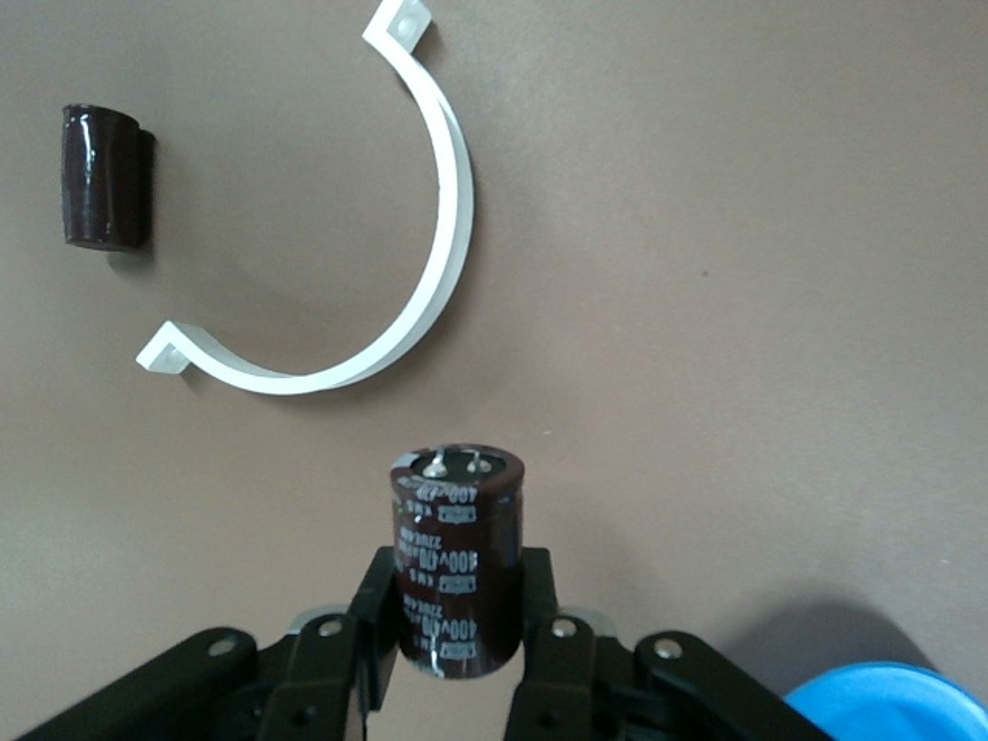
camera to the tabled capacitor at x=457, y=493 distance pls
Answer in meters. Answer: approximately 0.119 meters
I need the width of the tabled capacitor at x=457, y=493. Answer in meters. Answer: approximately 0.027 meters
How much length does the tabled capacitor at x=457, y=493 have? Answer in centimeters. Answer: approximately 5.0 centimeters
